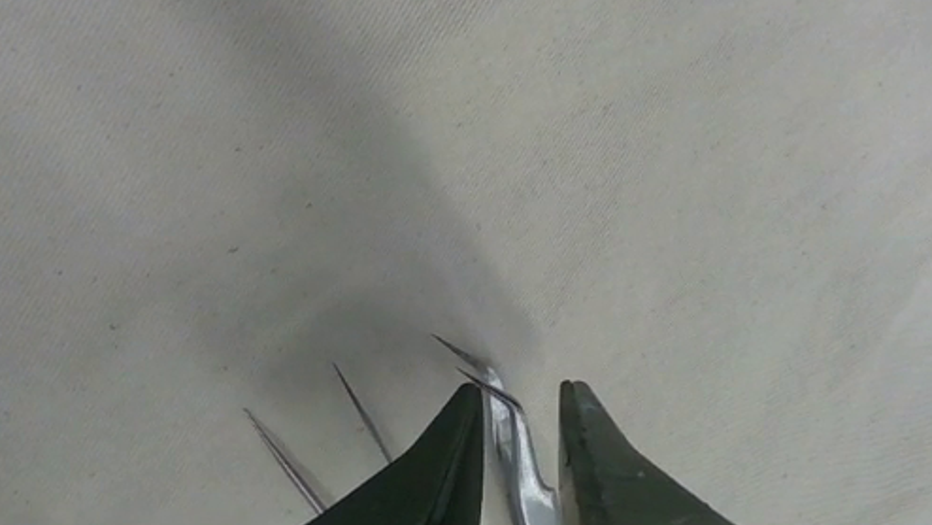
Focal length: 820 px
From the fingertips, how far forward (along the gripper axis) is the cloth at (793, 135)? Give it in cm. No need to be exact. 5
Tell me which way, left or right, the TCP should go for the cloth. right
